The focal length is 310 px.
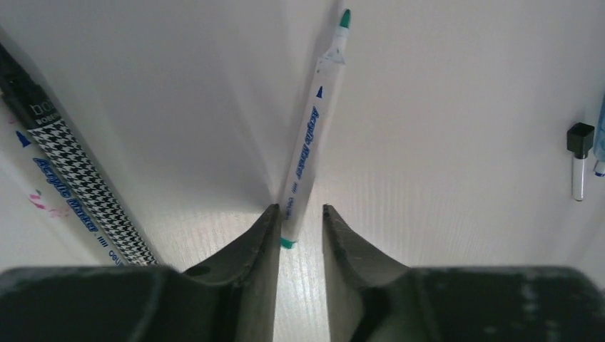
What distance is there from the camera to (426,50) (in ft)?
0.484

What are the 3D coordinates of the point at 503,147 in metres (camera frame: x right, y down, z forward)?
(0.139, -0.017, 0.213)

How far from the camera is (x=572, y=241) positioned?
0.366 metres

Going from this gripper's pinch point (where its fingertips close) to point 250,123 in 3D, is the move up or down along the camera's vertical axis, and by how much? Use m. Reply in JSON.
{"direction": "up", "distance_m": 0.038}

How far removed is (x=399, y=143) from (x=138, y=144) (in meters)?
0.127

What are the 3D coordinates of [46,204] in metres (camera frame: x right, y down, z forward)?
(-0.085, 0.011, 0.100)

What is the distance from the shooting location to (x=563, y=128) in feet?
0.775

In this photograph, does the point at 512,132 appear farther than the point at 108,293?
Yes

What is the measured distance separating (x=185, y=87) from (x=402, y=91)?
102mm

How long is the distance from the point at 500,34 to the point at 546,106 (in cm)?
8.5

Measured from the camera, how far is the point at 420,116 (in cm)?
16.6

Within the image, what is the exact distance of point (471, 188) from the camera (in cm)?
22.0

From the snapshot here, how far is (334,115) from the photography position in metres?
0.142

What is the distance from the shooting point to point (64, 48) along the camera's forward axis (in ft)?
0.300

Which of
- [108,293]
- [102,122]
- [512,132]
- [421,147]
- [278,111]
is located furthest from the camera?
[512,132]

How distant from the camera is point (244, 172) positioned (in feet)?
0.447

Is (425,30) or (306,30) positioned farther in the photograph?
(425,30)

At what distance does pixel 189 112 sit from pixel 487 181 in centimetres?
21.2

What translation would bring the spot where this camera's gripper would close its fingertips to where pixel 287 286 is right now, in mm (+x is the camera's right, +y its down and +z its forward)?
(-9, 51, 34)

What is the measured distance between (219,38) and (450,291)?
0.350 feet

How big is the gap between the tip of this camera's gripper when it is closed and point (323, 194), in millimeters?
18

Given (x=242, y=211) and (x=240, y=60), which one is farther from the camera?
(x=242, y=211)

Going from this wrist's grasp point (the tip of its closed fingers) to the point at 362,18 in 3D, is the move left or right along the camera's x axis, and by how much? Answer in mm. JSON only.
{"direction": "right", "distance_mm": 26}

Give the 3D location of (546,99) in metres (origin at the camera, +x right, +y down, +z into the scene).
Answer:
(0.167, -0.050, 0.209)

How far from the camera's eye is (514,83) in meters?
0.187

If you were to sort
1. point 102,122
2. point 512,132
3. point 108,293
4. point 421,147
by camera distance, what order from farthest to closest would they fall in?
point 512,132
point 421,147
point 102,122
point 108,293

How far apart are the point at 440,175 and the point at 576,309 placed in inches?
6.98
